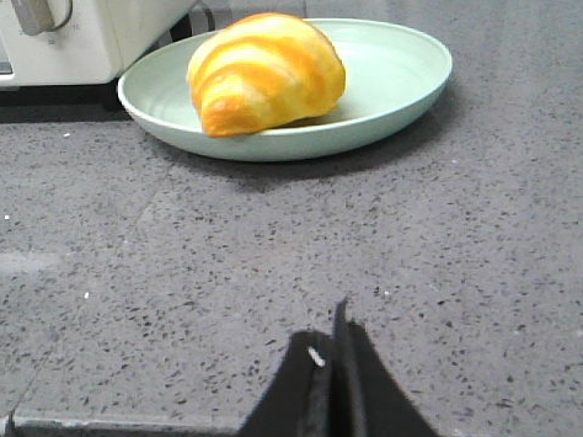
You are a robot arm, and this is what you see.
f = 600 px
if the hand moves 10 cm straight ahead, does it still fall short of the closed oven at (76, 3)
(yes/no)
Yes.
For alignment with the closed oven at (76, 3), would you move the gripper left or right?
left
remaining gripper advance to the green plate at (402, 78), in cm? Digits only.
29.2
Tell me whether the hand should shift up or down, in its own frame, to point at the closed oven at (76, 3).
up
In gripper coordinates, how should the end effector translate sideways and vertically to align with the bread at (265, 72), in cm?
2.9 left; 3.2 up
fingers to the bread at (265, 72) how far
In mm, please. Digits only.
193
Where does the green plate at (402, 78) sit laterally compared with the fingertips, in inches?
1.9 right
